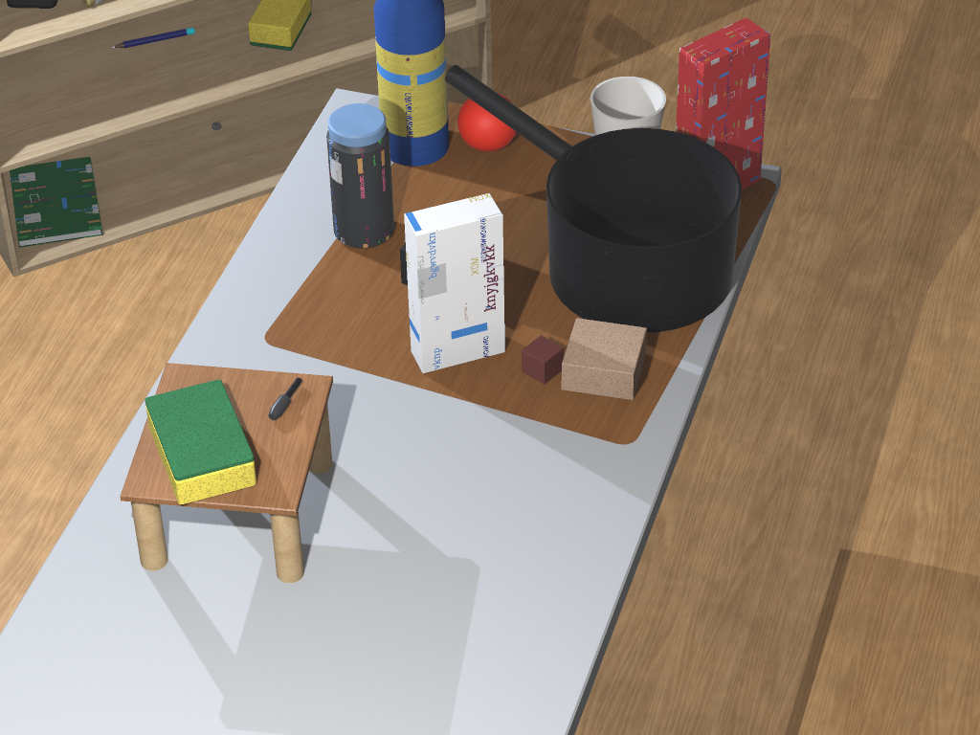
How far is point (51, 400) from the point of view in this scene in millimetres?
3406

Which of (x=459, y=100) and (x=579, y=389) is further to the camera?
(x=459, y=100)

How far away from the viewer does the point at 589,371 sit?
2.463 m

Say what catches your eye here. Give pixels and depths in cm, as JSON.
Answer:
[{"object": "sponge", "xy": [200, 441], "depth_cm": 224.1}]

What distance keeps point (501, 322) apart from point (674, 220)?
282 mm

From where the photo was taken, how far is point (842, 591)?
122.81 inches

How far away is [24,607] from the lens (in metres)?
2.283

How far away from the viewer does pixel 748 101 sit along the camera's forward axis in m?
2.644

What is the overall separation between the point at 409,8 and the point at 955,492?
1075 mm

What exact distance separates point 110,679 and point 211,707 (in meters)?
0.099

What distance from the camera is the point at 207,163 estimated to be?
12.413 feet

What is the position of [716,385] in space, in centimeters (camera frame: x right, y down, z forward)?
(31.1, 2.4, 340.7)

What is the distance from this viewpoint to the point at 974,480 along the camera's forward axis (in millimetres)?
3261

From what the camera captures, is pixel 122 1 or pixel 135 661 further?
pixel 122 1

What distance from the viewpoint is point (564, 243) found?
8.290 feet

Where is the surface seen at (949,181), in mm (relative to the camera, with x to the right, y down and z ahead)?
(692, -280, 3734)

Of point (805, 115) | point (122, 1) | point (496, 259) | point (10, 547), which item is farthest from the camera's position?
point (805, 115)

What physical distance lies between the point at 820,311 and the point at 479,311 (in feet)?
3.744
